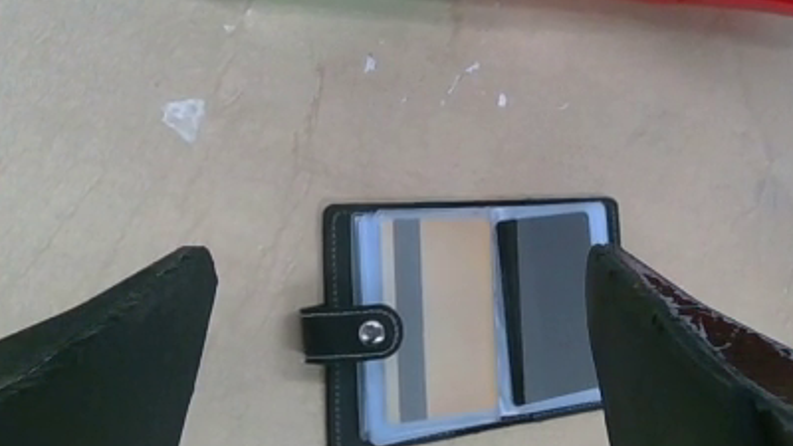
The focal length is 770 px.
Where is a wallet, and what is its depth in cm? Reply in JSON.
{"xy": [451, 330], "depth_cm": 34.1}
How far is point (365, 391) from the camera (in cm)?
31.7
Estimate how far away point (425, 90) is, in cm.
35.9
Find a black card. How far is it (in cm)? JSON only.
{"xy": [542, 250], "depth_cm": 36.8}
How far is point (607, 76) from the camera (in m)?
0.413
